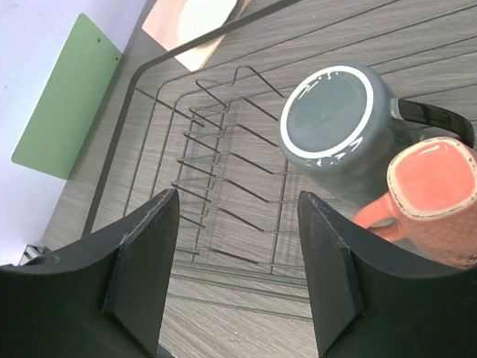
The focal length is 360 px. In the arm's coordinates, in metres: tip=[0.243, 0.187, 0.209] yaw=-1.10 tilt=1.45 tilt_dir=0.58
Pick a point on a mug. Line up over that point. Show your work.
Mug: pixel (344, 125)
Going straight down, the gripper lands at: (398, 277)
Error right in the picture ~ 0.021 m (as if seen from straight overhead; perspective puts the point's pixel left of the landing spot)
Error up in the picture ~ 0.074 m
Picture right, in the arm's axes = (cos(yaw), sin(yaw)) = (cos(-1.10), sin(-1.10)) = (0.454, -0.891)
Picture up, in the arm's axes = (-sin(yaw), cos(yaw)) = (0.891, 0.454)
Move = error right * picture right + error up * picture up = 0.021 * (0.454, -0.891) + 0.074 * (0.891, 0.454) = (0.075, 0.015) m
Goal = tip + move = (0.243, 0.187) + (0.075, 0.015) = (0.318, 0.202) m
Length of the move = sqrt(0.075**2 + 0.015**2) = 0.076 m
Already lined up (within 0.02 m)? 0.076 >= 0.02, so no
